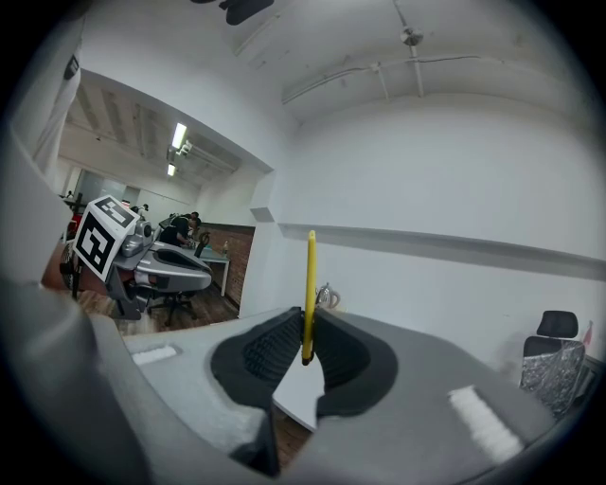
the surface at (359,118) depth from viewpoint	114.0 centimetres.
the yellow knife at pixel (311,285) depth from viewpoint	10.4 centimetres.
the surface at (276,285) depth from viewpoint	154.2 centimetres.
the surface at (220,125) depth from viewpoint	95.5 centimetres.
